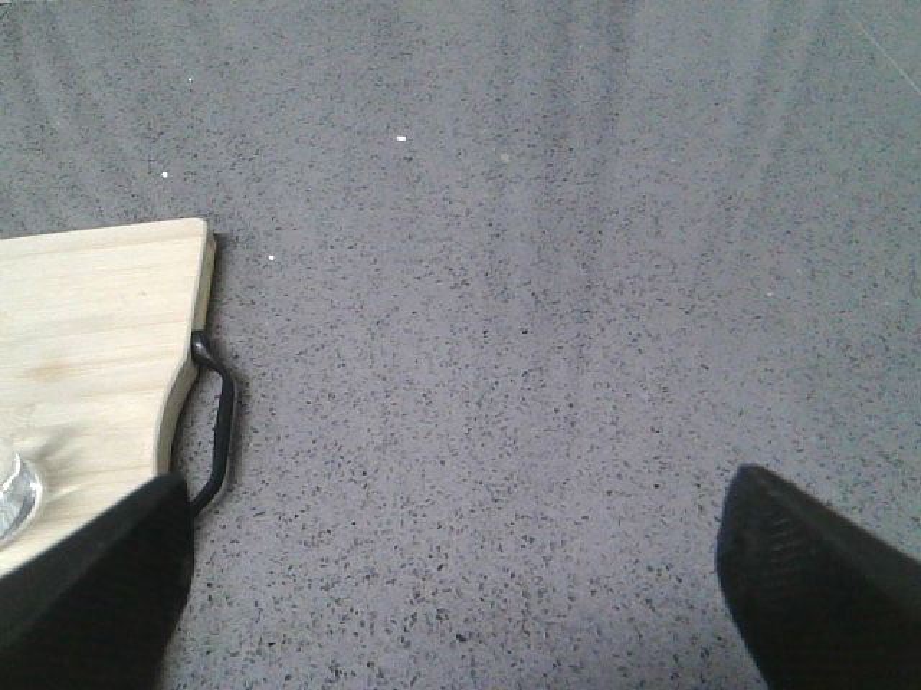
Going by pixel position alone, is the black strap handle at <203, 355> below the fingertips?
No.
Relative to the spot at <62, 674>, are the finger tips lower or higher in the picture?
Higher.
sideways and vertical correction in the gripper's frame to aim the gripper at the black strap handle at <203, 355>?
Left 12.6 cm and down 6.3 cm.
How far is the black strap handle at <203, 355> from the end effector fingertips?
26.6 cm.
